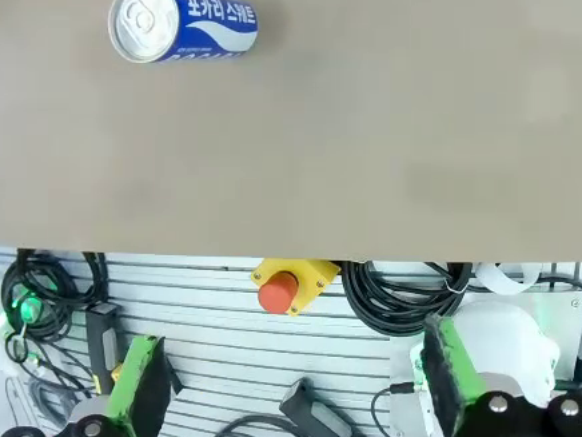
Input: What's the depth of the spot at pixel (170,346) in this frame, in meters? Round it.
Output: 0.68 meters
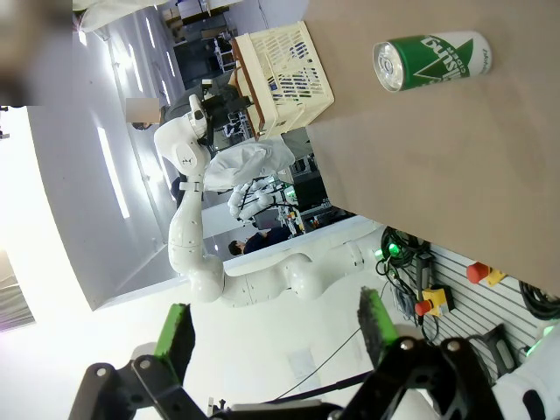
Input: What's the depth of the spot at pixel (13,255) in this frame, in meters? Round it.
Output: 1.78 meters
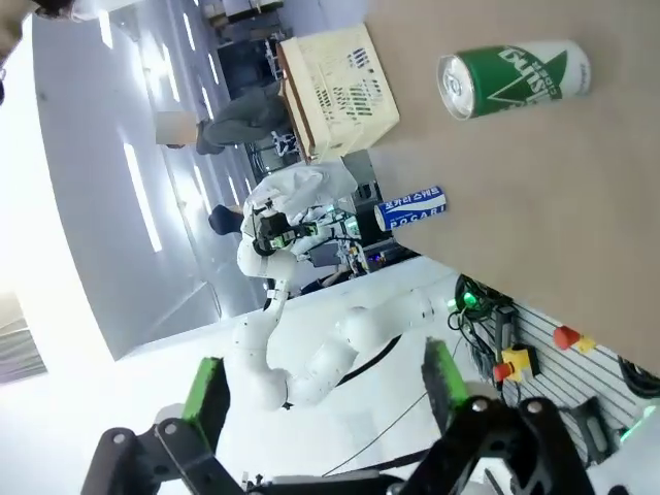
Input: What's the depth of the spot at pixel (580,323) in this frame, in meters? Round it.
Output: 0.36 meters
